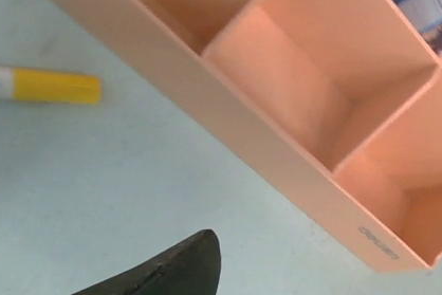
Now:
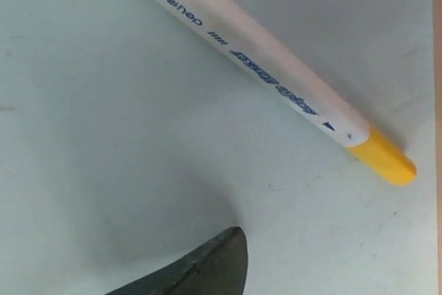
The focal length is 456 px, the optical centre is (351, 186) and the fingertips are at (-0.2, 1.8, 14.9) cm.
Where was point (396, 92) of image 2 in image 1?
[32, 37]
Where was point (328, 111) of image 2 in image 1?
out of view
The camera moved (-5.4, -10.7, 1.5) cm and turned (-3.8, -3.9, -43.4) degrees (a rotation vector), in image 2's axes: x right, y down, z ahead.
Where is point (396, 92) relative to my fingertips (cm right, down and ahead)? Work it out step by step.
Match in image 1: (32, 37)
Lens distortion: small
Corrected for the turn = (32, 37) rotated by (3.8, 3.9, 43.4) degrees = (260, -160)
Parallax in y = -160 - 92 = -252 px
Pixels from centre = -160 - 186 = -346 px
Depth = (focal length * move down - pixels from centre * move ahead) / parallax = (456 * (-10.7) - (-346) * 1.5) / (-252) = (-4879.2 - (-519)) / (-252) = -4360.2 / (-252) = 17.3 cm
Right of the camera = (x - centre x) * depth / focal length = (396 - 351) * 17.3 / 456 = 1.7 cm
Down from the camera = (y - centre y) * depth / focal length = (92 - 186) * 17.3 / 456 = -3.6 cm
Offset = (right, down, depth) - fingertips = (1.7, -3.6, 17.3) - (-0.2, 1.8, 14.9) = (1.9, -5.4, 2.4) cm
Would the fingertips close on that exact spot? no
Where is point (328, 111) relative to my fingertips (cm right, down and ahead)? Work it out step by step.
Match in image 1: out of view, so can't triangulate
Depth by eye ~ 14.4 cm
Right of the camera = (x - centre x) * depth / focal length = (328 - 351) * 14.4 / 456 = -0.7 cm
Down from the camera = (y - centre y) * depth / focal length = (111 - 186) * 14.4 / 456 = -2.4 cm
Offset = (right, down, depth) - fingertips = (-0.7, -2.4, 14.4) - (-0.2, 1.8, 14.9) = (-0.5, -4.2, -0.5) cm
Would the fingertips close on that exact spot? no
